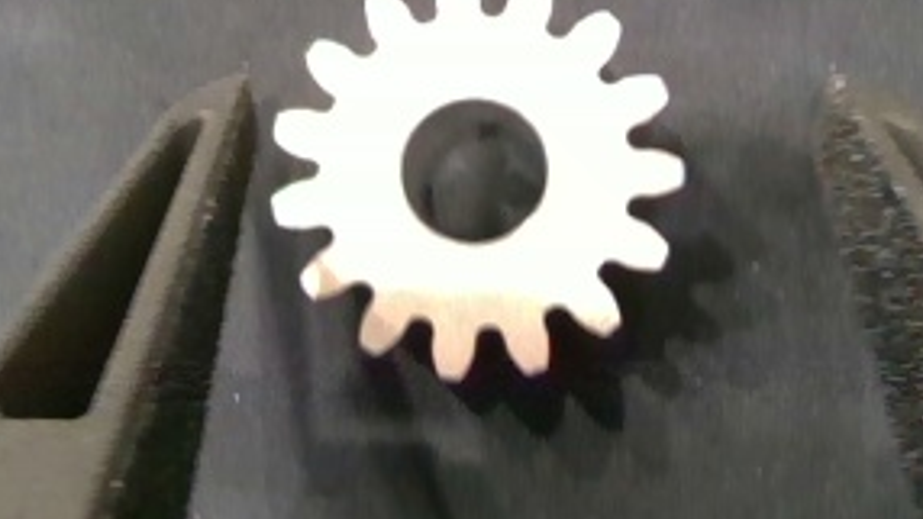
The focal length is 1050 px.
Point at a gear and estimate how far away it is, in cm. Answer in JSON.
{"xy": [479, 59], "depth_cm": 10.6}
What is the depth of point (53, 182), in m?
0.136
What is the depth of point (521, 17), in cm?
10.7
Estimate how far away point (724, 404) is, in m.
0.128
